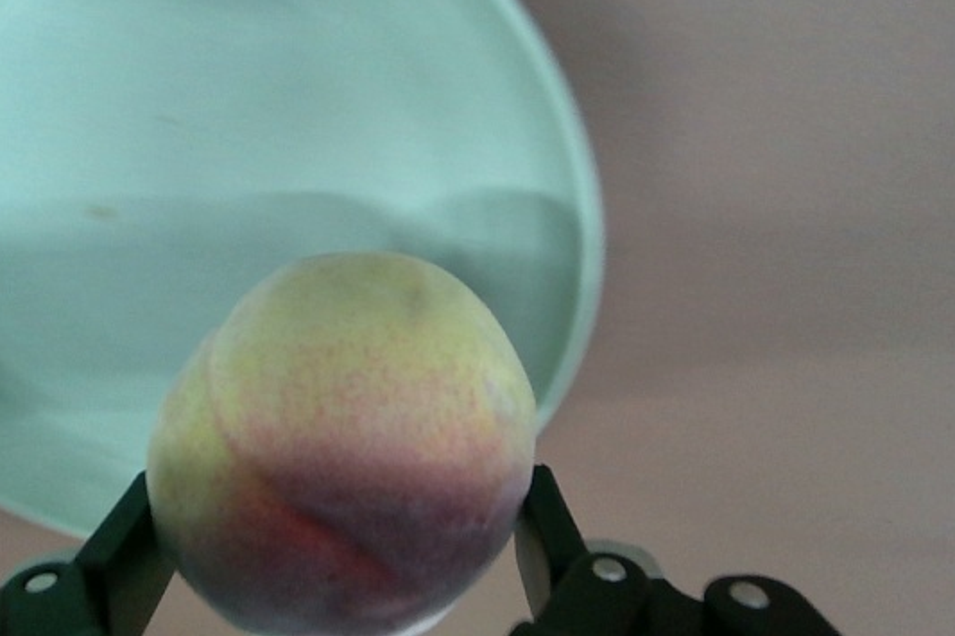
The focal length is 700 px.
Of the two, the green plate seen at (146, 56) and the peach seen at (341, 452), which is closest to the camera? the peach
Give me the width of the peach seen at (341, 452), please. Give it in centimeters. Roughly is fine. ~8 centimeters
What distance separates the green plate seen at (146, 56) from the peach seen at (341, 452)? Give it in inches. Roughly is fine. ~4 inches
